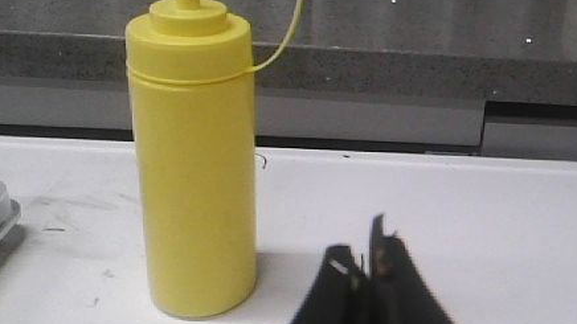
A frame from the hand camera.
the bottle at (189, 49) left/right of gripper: Left
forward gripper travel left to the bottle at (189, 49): 19.8 cm
